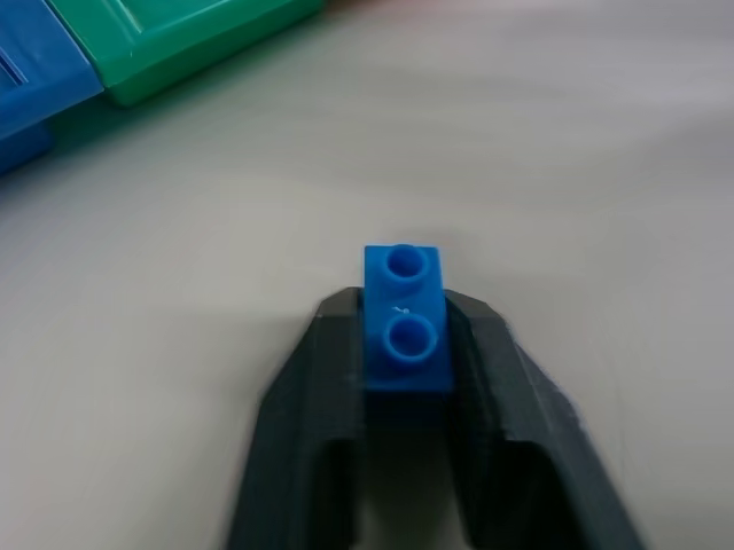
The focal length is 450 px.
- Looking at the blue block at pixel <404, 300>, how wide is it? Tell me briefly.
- The blue block at pixel <404, 300>: about 15 millimetres.
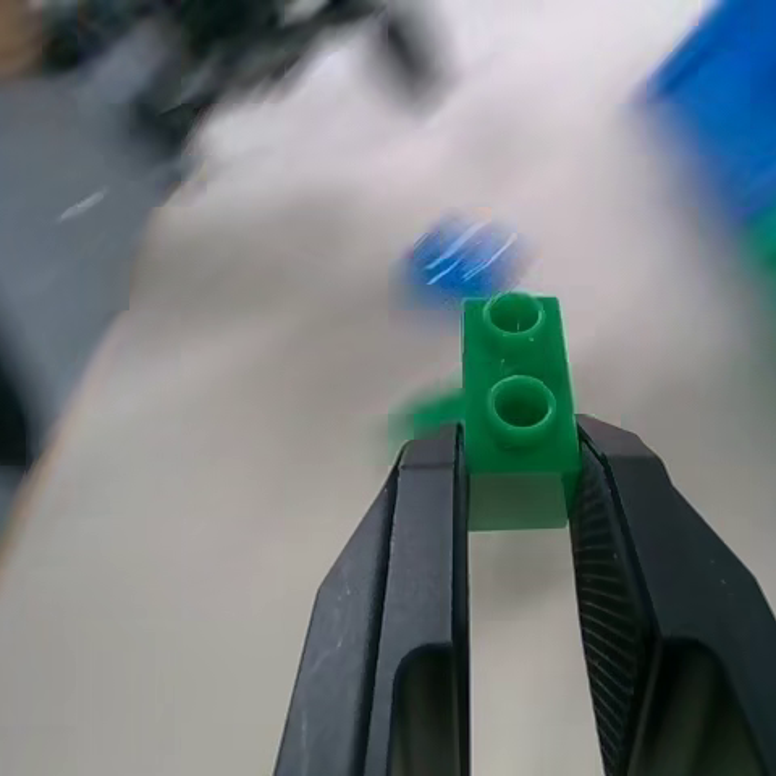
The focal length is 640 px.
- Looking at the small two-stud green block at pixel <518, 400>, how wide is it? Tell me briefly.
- The small two-stud green block at pixel <518, 400>: about 16 millimetres.
